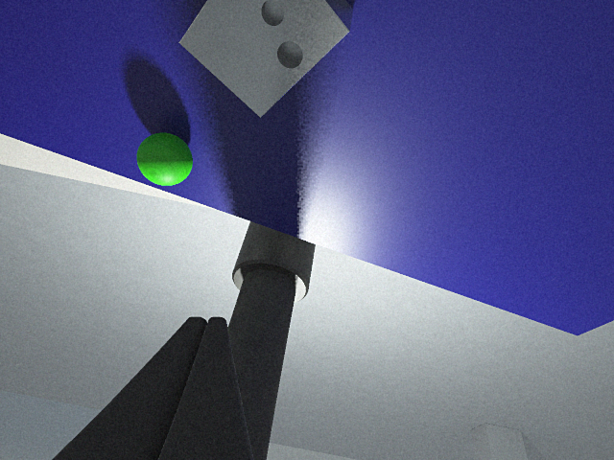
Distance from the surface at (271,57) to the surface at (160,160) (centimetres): 12.0
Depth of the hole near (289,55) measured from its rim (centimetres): 1.1
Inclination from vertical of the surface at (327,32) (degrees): 90
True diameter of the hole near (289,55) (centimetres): 1.4
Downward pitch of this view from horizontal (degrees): 43
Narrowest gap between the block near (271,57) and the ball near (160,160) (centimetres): 7.8
